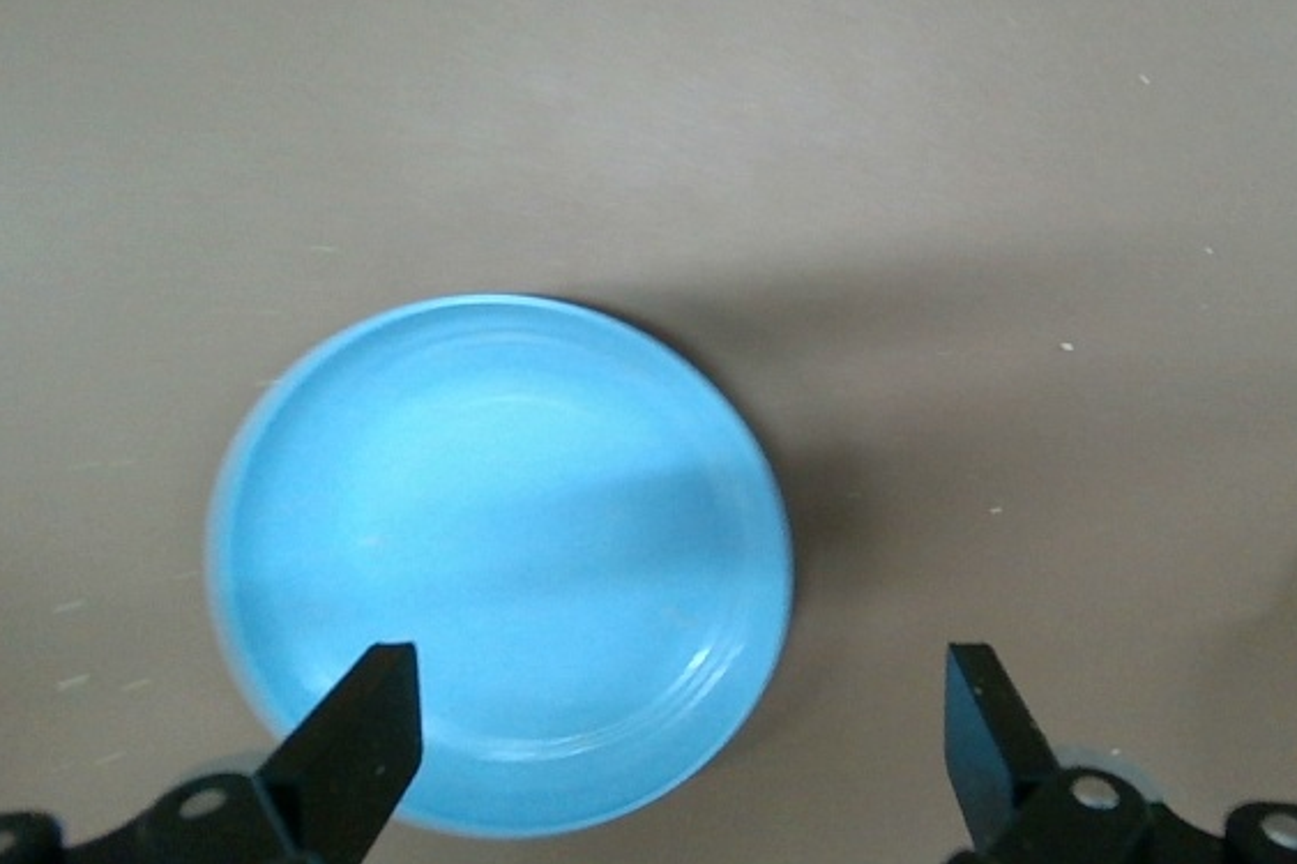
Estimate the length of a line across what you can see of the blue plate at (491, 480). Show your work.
Actual size: about 20.2 cm
Edge pixels: (264, 399), (741, 722)
Size in the image = sqrt((741 - 264)^2 + (722 - 399)^2) = 576 px
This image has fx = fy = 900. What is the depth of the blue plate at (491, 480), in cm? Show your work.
Depth = focal length * actual size / size in the image = 900 * 20.2 / 576 = 31.6 cm
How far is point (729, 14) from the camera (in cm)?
30.8
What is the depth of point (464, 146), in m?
0.312
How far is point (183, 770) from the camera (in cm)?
34.4
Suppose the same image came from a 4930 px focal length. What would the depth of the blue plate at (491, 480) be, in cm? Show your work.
Depth = focal length * actual size / size in the image = 4930 * 20.2 / 576 = 172.9 cm
